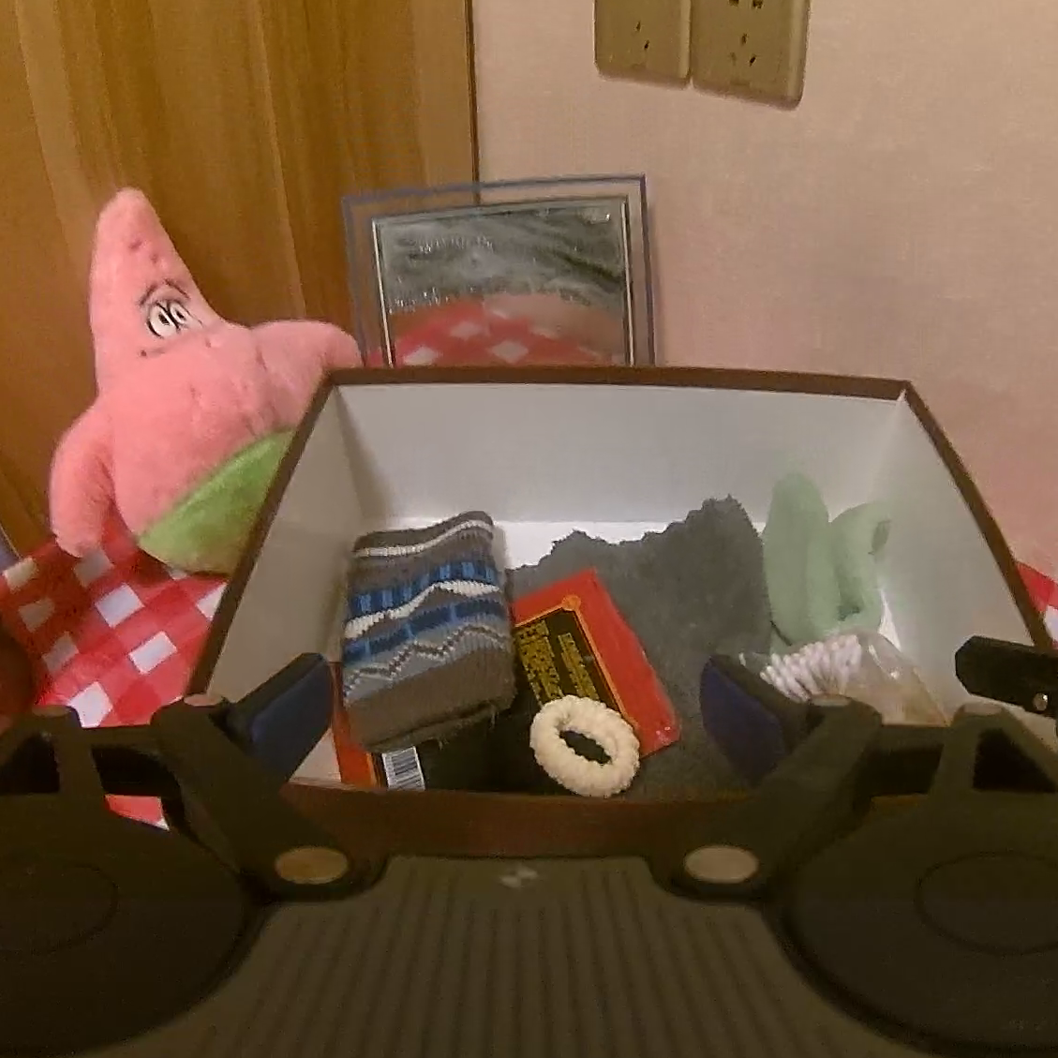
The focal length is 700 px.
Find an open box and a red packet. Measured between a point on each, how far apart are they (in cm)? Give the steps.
Open box: pixel (959, 484), depth ≈ 30.5 cm
Red packet: pixel (593, 663), depth ≈ 33.6 cm
Gap across the image ≈ 20.7 cm
Depth gap = 33.6 − 30.5 = 3.1 cm
Total distance = √(gap across the image² + depth gap²) = √(20.7² + 3.1²) = 20.9 cm
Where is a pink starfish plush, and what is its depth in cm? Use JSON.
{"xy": [190, 428], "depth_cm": 36.0}
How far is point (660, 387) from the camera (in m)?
0.375
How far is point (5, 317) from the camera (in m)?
0.363
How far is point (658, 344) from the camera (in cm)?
57.9
